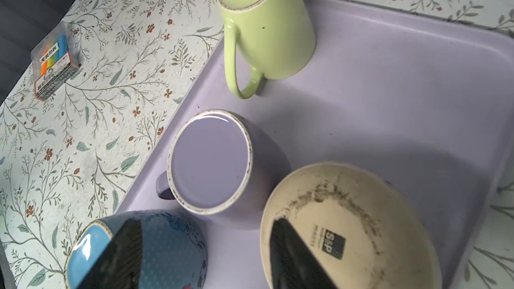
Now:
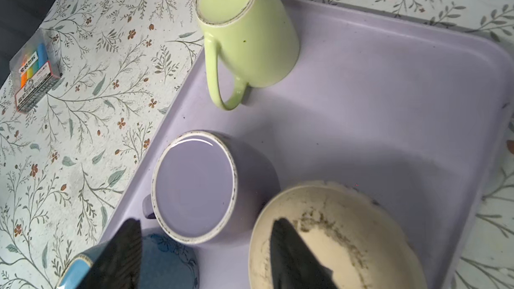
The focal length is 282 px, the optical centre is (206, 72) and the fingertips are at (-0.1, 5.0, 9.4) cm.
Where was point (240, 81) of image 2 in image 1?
[256, 71]
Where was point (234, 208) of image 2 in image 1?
[248, 182]
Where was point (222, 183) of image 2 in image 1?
[237, 158]
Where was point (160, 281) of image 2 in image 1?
[171, 255]
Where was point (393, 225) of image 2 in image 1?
[406, 203]
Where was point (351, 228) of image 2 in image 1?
[365, 199]
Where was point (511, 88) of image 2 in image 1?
out of view
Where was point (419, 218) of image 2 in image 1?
[433, 207]
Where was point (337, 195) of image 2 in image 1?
[351, 171]
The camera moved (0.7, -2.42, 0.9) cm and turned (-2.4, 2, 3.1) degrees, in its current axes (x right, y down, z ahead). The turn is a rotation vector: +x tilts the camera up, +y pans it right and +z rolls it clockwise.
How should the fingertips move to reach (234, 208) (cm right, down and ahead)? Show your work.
Match in image 1: (248, 182)
Lens distortion: small
Without the rotation = (248, 182) rotated by (2.4, -2, -3.1) degrees = (243, 166)
Parallax in y = 166 − 208 = -42 px
Pixels from centre = 166 − 72 = 94 px
Depth = (focal length × move down − pixels from centre × move ahead) / parallax = (282 × (-2.42) − 94 × 0.9) / (-42) = (-682.44 − 84.6) / (-42) = -767.04 / (-42) = 18.3 cm
Right of the camera ≈ 1.8 cm
Down from the camera ≈ 8.3 cm
Offset = (right, down, depth) − fingertips = (1.8, 8.3, 18.3) − (-0.1, 5.0, 9.4) = (1.9, 3.3, 8.9) cm
Between the fingers? no
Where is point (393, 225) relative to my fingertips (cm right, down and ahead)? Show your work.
Match in image 1: (406, 203)
Lens distortion: small
Without the rotation = (406, 203) rotated by (2.4, -2, -3.1) degrees = (394, 176)
Parallax in y = 176 − 225 = -49 px
Pixels from centre = 176 − 72 = 104 px
Depth = (focal length × move down − pixels from centre × move ahead) / parallax = (282 × (-2.42) − 104 × 0.9) / (-49) = (-682.44 − 93.6) / (-49) = -776.04 / (-49) = 15.8 cm
Right of the camera ≈ 10.5 cm
Down from the camera ≈ 8.1 cm
Offset = (right, down, depth) − fingertips = (10.5, 8.1, 15.8) − (-0.1, 5.0, 9.4) = (10.6, 3.1, 6.4) cm
Between the fingers? no
